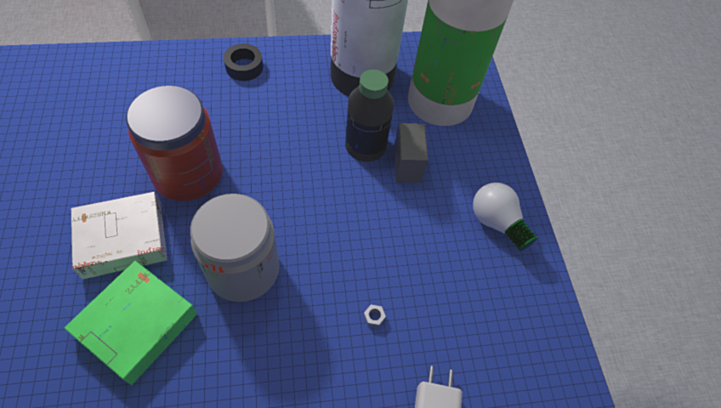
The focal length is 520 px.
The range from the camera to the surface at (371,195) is 617 mm.
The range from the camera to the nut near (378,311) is 539 mm.
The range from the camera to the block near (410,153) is 591 mm.
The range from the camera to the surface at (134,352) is 482 mm.
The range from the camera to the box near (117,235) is 541 mm.
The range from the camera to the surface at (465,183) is 635 mm.
